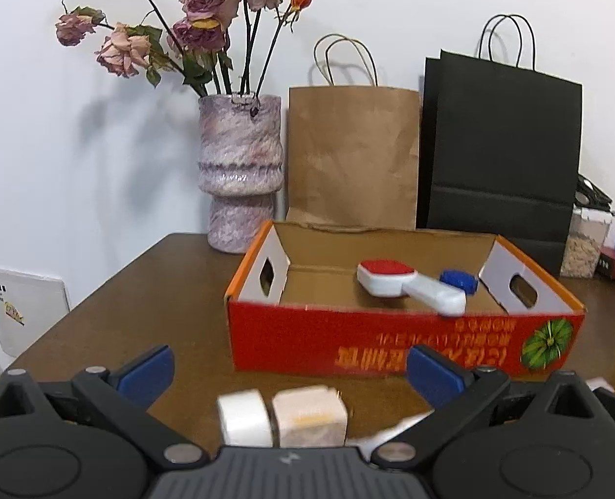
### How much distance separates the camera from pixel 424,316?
27.0 cm

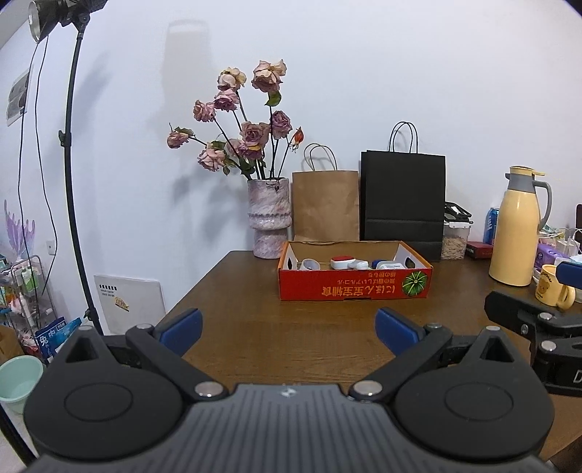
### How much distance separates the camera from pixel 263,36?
74.8 cm

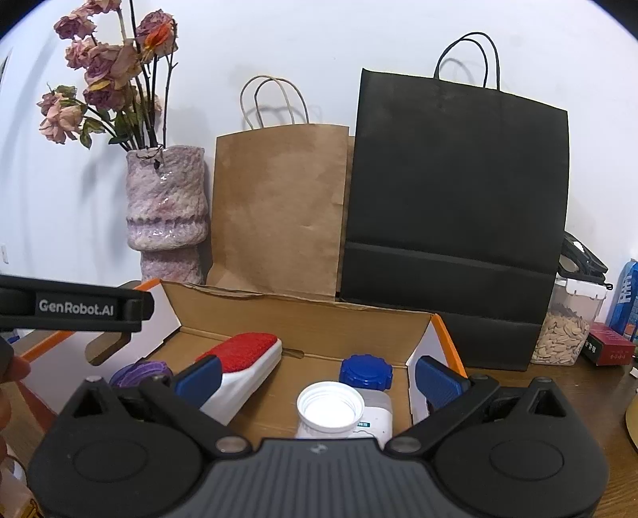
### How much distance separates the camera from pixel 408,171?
28.3 cm

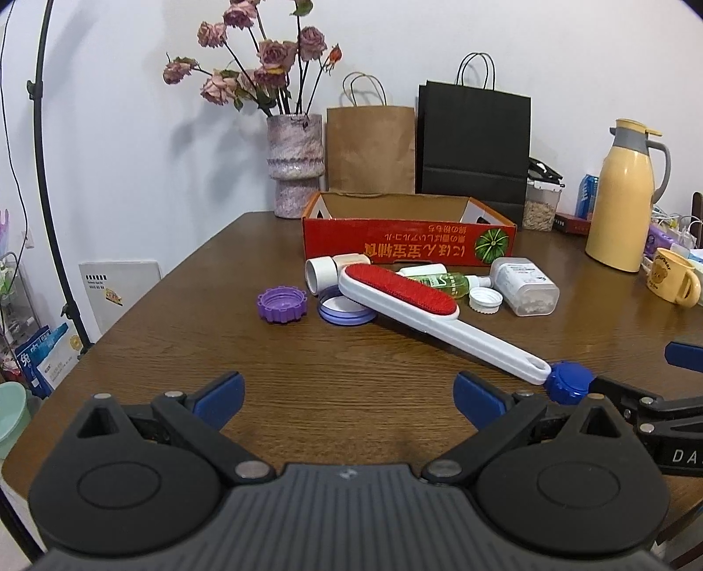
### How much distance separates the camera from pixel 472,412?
11.9 cm

